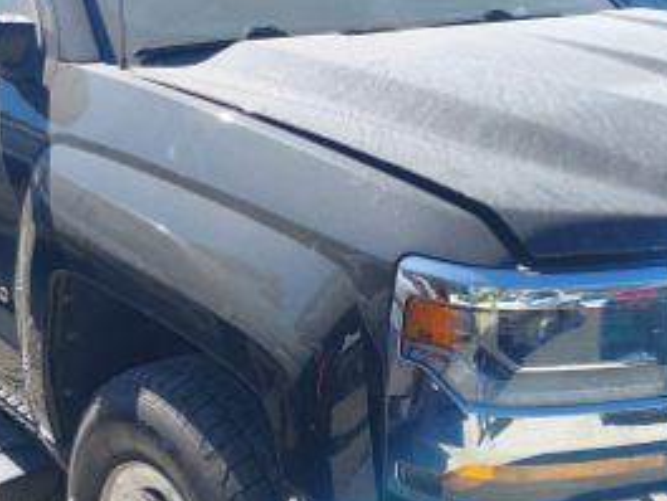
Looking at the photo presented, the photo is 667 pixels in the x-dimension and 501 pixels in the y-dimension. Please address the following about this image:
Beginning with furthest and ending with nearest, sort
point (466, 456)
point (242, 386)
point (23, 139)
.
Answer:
point (23, 139) > point (242, 386) > point (466, 456)

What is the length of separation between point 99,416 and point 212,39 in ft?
2.90

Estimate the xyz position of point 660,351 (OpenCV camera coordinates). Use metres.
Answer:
(0.51, 0.16, 2.02)

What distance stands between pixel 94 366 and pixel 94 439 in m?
0.26

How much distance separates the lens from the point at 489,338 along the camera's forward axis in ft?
6.52

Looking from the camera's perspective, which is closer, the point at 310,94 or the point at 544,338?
the point at 544,338

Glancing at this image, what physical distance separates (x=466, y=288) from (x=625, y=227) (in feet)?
0.87

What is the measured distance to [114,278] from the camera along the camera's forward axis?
2.61 m

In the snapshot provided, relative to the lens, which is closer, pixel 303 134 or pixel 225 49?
pixel 303 134

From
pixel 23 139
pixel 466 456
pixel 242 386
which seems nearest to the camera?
pixel 466 456

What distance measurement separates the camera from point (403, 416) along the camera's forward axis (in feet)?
6.67

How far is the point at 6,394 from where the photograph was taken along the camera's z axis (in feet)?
11.0

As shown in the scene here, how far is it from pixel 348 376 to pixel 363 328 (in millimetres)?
83

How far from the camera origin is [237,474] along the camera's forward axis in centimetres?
232

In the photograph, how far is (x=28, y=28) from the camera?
293cm

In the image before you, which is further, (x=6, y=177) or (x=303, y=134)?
(x=6, y=177)

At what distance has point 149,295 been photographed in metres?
2.52

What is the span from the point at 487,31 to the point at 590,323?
1.30m

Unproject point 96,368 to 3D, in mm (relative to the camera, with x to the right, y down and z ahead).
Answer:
(-534, 265, 2934)

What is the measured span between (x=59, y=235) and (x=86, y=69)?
0.37 metres

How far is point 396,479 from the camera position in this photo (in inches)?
80.4

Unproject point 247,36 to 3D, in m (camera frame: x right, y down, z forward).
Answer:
(-0.20, -0.50, 2.95)

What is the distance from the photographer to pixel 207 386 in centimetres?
247
